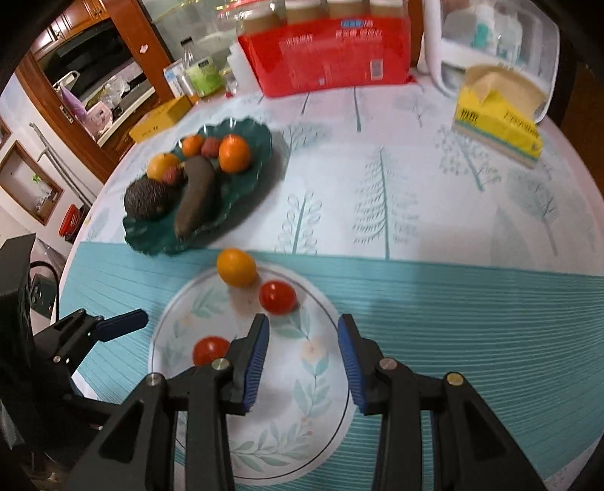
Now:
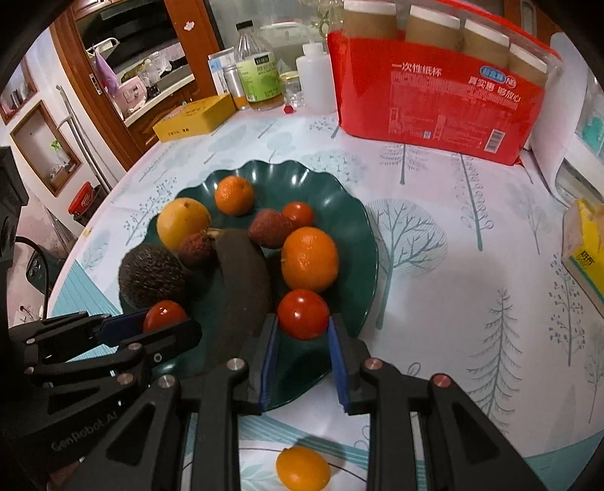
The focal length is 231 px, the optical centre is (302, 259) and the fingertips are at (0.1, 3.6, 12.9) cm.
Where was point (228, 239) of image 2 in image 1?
[191, 160]
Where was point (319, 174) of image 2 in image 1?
[244, 120]
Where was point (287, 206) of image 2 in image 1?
[224, 137]
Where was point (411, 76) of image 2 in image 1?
[294, 47]
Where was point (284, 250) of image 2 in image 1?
[219, 154]
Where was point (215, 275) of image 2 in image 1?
[185, 189]
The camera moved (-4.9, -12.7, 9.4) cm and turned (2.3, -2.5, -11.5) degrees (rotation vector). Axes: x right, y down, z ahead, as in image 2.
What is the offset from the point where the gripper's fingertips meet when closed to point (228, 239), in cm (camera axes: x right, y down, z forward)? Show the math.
Match in image 1: (191, 160)
Lens distortion: too large to triangulate
Estimated depth ~ 17.1 cm
Right of the camera ~ -5.7 cm
Down from the camera ~ -1.6 cm
From the fingertips = (right, down, depth) - fingertips = (-5.7, -1.6, 17.1) - (0.1, 3.6, 12.9) = (-5.8, -5.2, 4.2) cm
Between the fingers? no
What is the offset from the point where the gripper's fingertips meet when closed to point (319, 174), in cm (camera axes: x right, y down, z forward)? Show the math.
Match in image 1: (244, 120)
Lens distortion: too large to triangulate
Estimated depth ~ 20.6 cm
Right of the camera ~ 1.6 cm
Down from the camera ~ -8.0 cm
From the fingertips = (right, down, depth) - fingertips = (1.6, -8.0, 20.6) - (0.1, 3.6, 12.9) = (1.5, -11.6, 7.7) cm
Between the fingers? no
